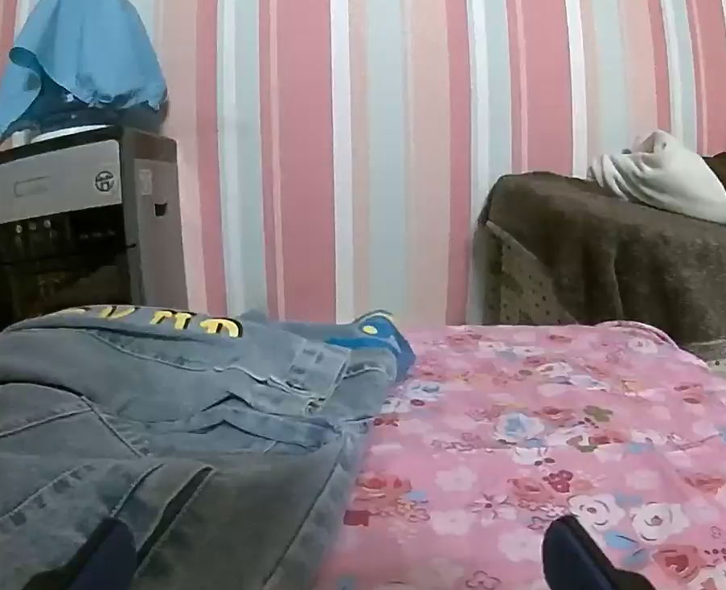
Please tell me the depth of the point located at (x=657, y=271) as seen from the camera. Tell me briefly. Roughly 58.5 cm.
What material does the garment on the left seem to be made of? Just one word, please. Denim
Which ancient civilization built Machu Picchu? Machu Picchu was built by the Inca.
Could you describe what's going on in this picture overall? A blue-grey garment with yellow lettering lies on pink floral fabric, with the dark tips of a gripper showing at the bottom edge. Behind it is a wall with pink, white, beige and pale blue vertical stripes. A grey and black appliance with a blue cloth over its top stands on the left, and something covered in brown fabric with a white cloth on it is on the right.
